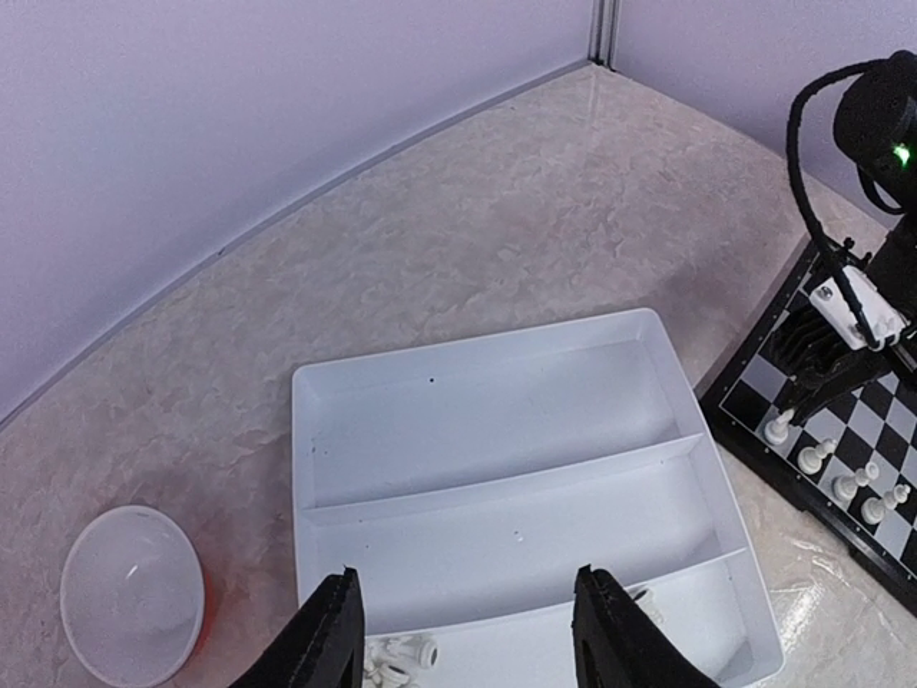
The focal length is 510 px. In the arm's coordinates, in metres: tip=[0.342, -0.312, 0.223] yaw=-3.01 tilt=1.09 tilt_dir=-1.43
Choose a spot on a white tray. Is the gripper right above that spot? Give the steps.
White tray: at (473, 469)
Going straight down, the gripper lands at: (481, 642)
Error right in the picture ≈ -0.001 m
Error up in the picture ≈ 0.114 m
Picture right, in the arm's axes = (cos(yaw), sin(yaw)) = (cos(-3.01), sin(-3.01)) = (-0.991, -0.131)
Picture up, in the arm's axes = (-sin(yaw), cos(yaw)) = (0.131, -0.991)
Move = error right * picture right + error up * picture up = -0.001 * (-0.991, -0.131) + 0.114 * (0.131, -0.991) = (0.016, -0.113) m
Target = tip + move = (0.342, -0.312) + (0.016, -0.113) = (0.358, -0.425) m
Length of the move = sqrt(0.016^2 + (-0.113)^2) = 0.114 m
Lined up (within 0.02 m)? 0.114 >= 0.02, so no
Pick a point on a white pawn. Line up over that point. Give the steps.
White pawn: at (778, 429)
Going straight down, the gripper lands at: (481, 642)
Error right in the picture ≈ 0.219 m
Error up in the picture ≈ 0.116 m
Picture right, in the arm's axes = (cos(yaw), sin(yaw)) = (cos(-3.01), sin(-3.01)) = (-0.991, -0.131)
Picture up, in the arm's axes = (-sin(yaw), cos(yaw)) = (0.131, -0.991)
Move = error right * picture right + error up * picture up = 0.219 * (-0.991, -0.131) + 0.116 * (0.131, -0.991) = (-0.202, -0.144) m
Target = tip + move = (0.342, -0.312) + (-0.202, -0.144) = (0.140, -0.456) m
Length of the move = sqrt((-0.202)^2 + (-0.144)^2) = 0.248 m
Lined up already (within 0.02 m)? 0.248 >= 0.02, so no
